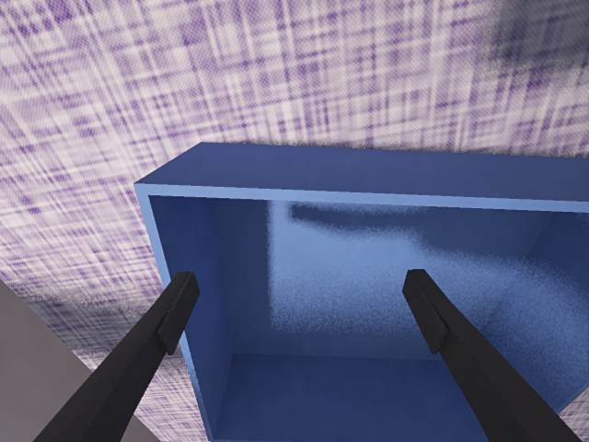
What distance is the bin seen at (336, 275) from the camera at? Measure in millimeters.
229 millimeters

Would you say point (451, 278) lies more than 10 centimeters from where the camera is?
yes

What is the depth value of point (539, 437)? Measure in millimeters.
60 millimeters

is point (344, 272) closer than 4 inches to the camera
no

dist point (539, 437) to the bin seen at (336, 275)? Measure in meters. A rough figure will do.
0.17 meters

